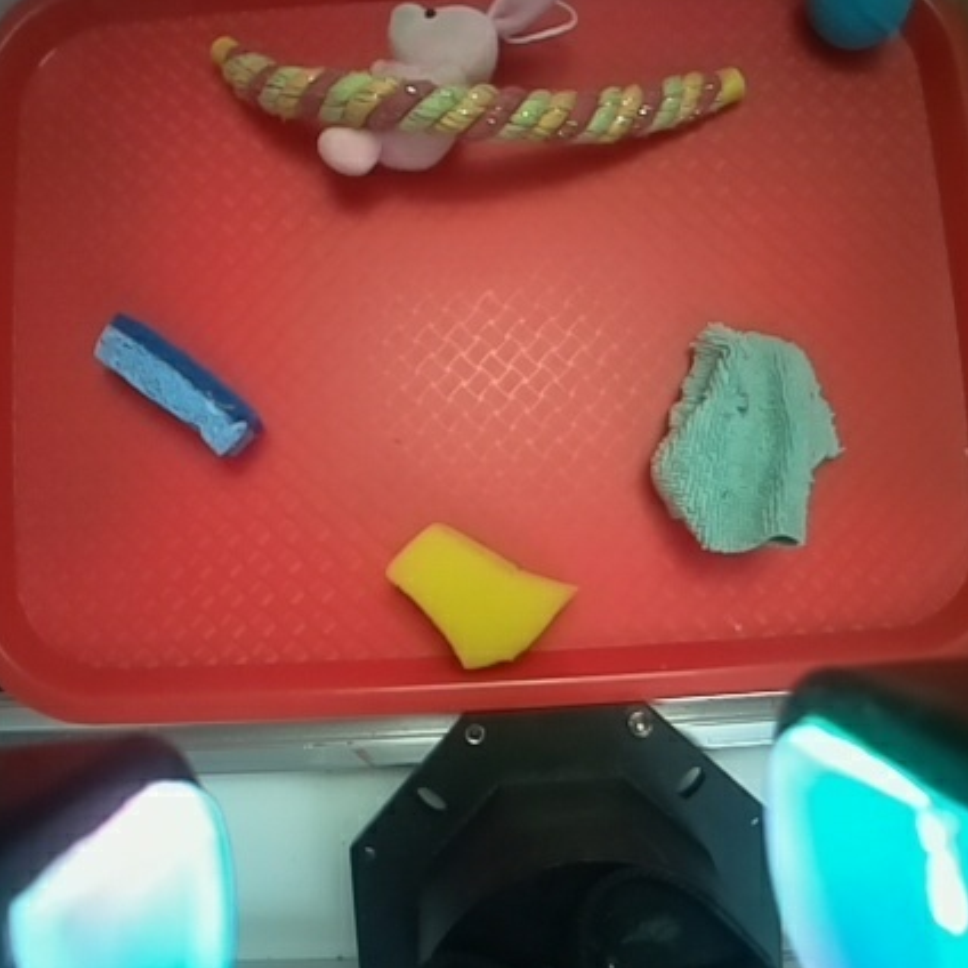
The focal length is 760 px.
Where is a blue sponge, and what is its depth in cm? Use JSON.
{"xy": [179, 386], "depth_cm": 26.7}
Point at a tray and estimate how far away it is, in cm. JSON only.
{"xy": [19, 619], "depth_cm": 27.3}
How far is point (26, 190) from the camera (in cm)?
28.3
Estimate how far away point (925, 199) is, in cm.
29.6
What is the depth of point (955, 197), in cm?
29.3
